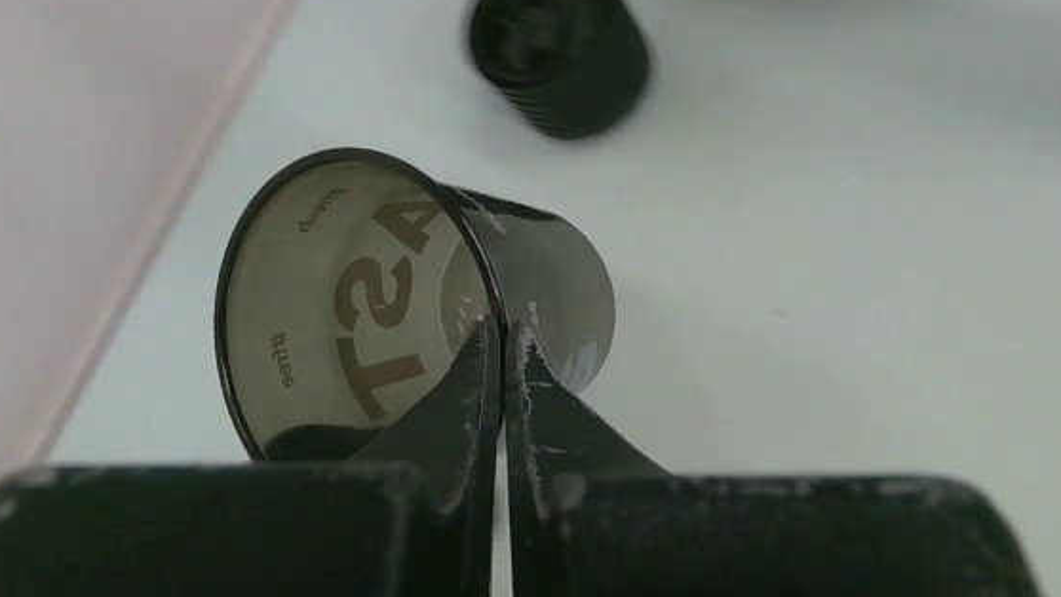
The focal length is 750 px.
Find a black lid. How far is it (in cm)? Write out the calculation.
Pixel: (554, 37)
Edges: (492, 82), (622, 4)
Size in the image = √((622 − 492)² + (82 − 4)²) = 152 px
Real size ≈ 8.1 cm
Distance from the camera = focal length × real size / size in the image = 750 × 8.1 / 152 = 40.0 cm
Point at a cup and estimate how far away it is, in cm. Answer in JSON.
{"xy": [364, 265], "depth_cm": 22.1}
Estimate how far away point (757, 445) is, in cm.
38.4
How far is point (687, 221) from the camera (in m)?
0.430
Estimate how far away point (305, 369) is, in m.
0.208
